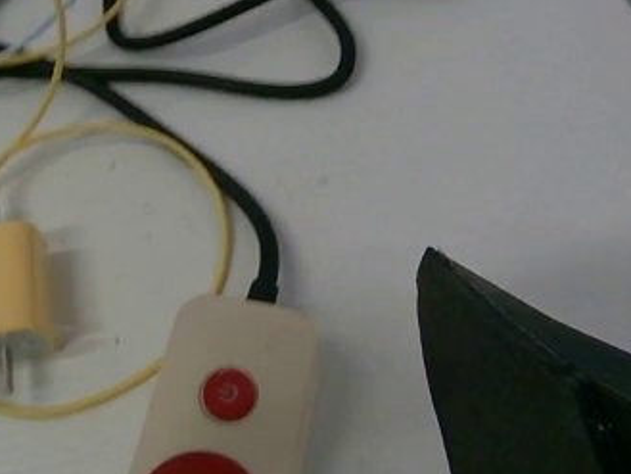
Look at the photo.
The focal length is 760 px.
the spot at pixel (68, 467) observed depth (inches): 9.6
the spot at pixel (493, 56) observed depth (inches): 12.8
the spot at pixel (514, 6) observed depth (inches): 13.3
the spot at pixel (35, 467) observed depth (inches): 9.5
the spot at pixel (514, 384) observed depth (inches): 4.1
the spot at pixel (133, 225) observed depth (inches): 11.3
